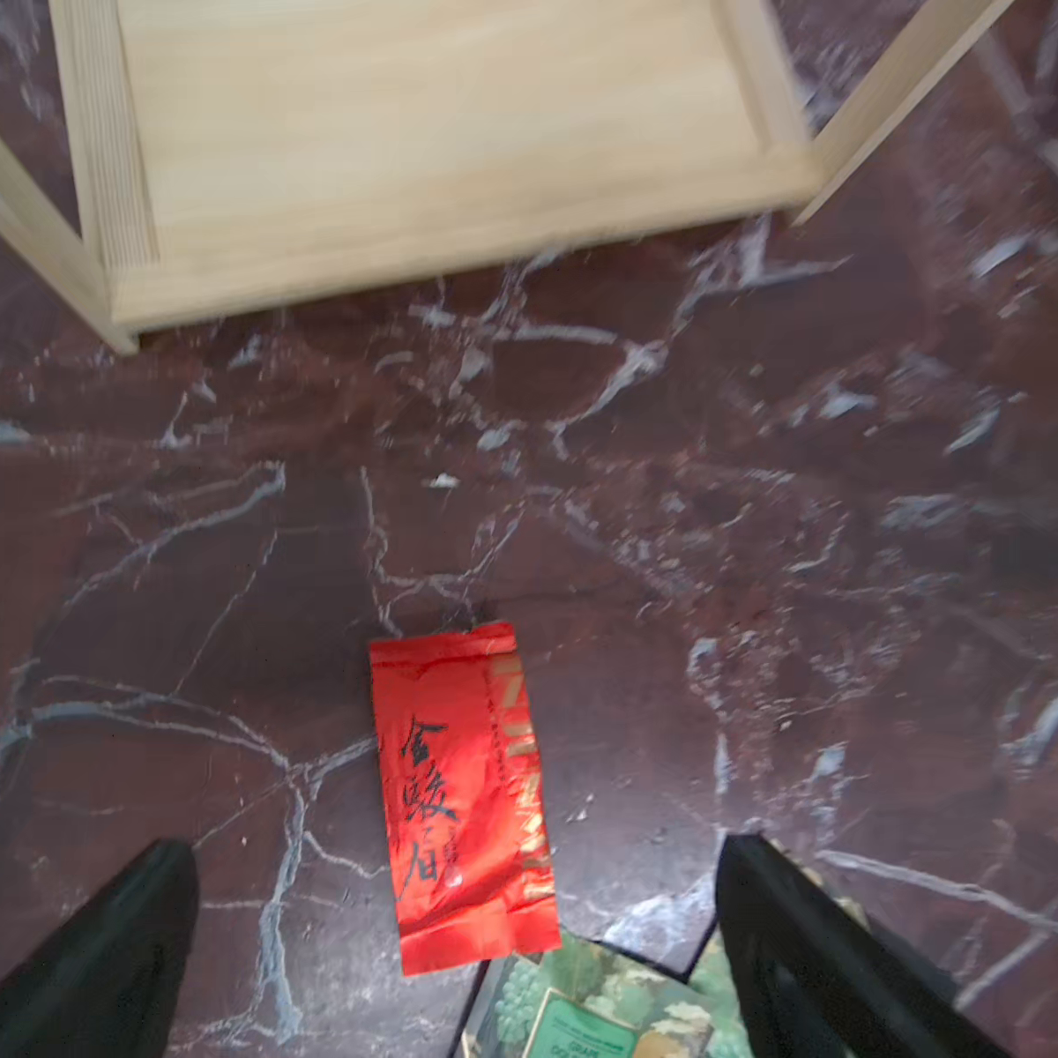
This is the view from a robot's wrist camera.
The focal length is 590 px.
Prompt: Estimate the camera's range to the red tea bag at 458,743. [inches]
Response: Approximately 8.2 inches.

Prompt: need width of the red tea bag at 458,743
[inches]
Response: I'd say 2.1 inches.

